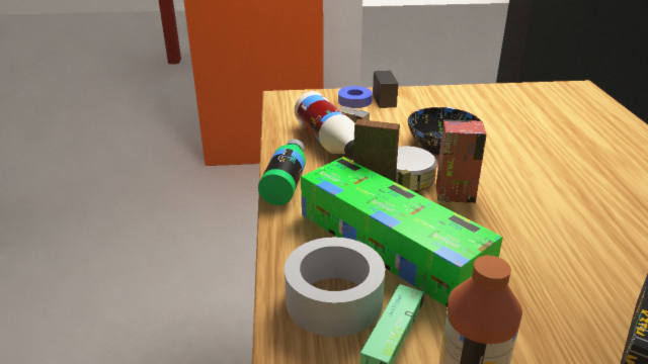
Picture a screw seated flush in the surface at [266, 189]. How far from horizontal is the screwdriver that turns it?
0 degrees
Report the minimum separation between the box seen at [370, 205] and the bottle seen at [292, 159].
2.3 cm
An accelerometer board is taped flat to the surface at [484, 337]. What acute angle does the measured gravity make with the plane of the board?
0 degrees
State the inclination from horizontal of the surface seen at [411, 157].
0 degrees
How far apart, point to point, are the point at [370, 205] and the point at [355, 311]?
15.3 cm
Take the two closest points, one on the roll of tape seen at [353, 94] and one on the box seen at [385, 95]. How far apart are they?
0.7 cm
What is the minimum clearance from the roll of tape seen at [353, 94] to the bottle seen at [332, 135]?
7.4 cm
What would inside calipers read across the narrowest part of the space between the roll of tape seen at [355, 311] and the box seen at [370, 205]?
2.9 cm
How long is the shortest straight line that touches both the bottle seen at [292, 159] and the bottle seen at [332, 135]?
3.4 cm
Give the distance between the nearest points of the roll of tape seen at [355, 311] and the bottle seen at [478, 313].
8.4 cm
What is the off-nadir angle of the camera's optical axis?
59 degrees
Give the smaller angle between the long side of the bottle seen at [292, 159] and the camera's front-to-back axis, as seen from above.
10 degrees
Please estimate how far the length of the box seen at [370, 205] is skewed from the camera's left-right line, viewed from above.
47 degrees
